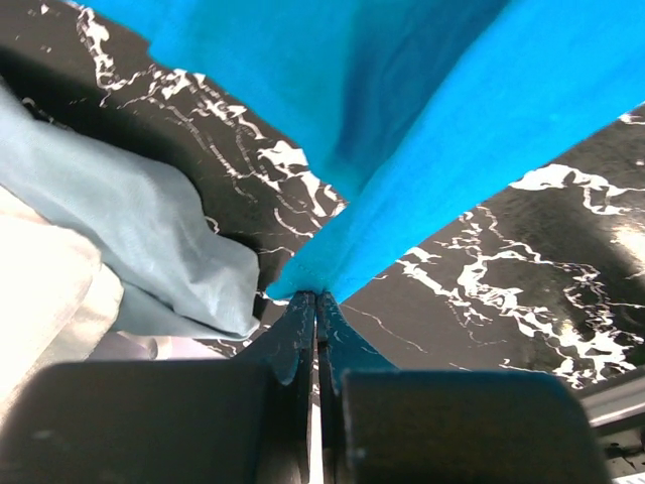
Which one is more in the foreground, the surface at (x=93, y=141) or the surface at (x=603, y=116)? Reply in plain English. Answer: Between the surface at (x=93, y=141) and the surface at (x=603, y=116), the lens is nearest to the surface at (x=603, y=116).
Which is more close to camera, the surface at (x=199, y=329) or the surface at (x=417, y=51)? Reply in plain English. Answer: Looking at the surface at (x=199, y=329) and the surface at (x=417, y=51), what sits nearer the lens is the surface at (x=417, y=51).
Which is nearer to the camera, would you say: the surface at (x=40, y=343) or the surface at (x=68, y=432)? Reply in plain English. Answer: In the comparison between the surface at (x=40, y=343) and the surface at (x=68, y=432), the closer to the camera is the surface at (x=68, y=432).
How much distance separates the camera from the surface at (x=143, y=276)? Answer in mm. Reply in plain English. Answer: The distance from the camera to the surface at (x=143, y=276) is 313mm.
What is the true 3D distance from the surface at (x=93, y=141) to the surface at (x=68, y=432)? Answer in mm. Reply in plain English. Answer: The distance separating the surface at (x=93, y=141) and the surface at (x=68, y=432) is roughly 257mm.
